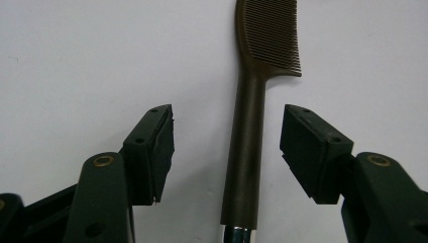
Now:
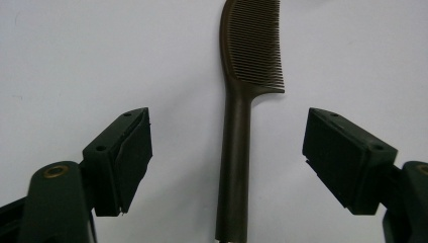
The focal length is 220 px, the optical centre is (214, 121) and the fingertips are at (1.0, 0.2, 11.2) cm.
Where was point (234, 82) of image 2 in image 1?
[249, 60]
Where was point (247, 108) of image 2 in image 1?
[262, 87]
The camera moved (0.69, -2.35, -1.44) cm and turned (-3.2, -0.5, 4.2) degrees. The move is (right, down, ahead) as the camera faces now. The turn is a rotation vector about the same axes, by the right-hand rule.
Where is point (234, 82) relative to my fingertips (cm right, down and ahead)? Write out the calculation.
Match in image 1: (249, 60)
Lens distortion: small
Without the rotation = (249, 60) rotated by (3.2, 0.5, -4.2) degrees = (246, 44)
Shift in y = 44 - 82 = -38 px
Pixels from centre = 44 - 121 = -77 px
Depth = (focal length * move down - pixels from centre * move ahead) / shift = (220 * (-2.35) - (-77) * (-1.44)) / (-38) = (-517 - 110.88) / (-38) = -627.88 / (-38) = 16.5 cm
Right of the camera = (x - centre x) * depth / focal length = (234 - 214) * 16.5 / 220 = 1.5 cm
Down from the camera = (y - centre y) * depth / focal length = (82 - 121) * 16.5 / 220 = -2.9 cm
From the fingertips = (right, down, depth) - fingertips = (1.5, -2.9, 16.5) - (1.0, 0.2, 11.2) = (0.5, -3.1, 5.3) cm
Is that point where the fingertips would close? no
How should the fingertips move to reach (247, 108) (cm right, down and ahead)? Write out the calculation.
Match in image 1: (262, 87)
Lens distortion: small
Without the rotation = (262, 87) rotated by (3.2, 0.5, -4.2) degrees = (261, 71)
Shift in y = 71 - 108 = -37 px
Pixels from centre = 71 - 121 = -50 px
Depth = (focal length * move down - pixels from centre * move ahead) / shift = (220 * (-2.35) - (-50) * (-1.44)) / (-37) = (-517 - 72) / (-37) = -589 / (-37) = 15.9 cm
Right of the camera = (x - centre x) * depth / focal length = (247 - 214) * 15.9 / 220 = 2.4 cm
Down from the camera = (y - centre y) * depth / focal length = (108 - 121) * 15.9 / 220 = -0.9 cm
From the fingertips = (right, down, depth) - fingertips = (2.4, -0.9, 15.9) - (1.0, 0.2, 11.2) = (1.4, -1.1, 4.7) cm
Is that point where the fingertips would close? no
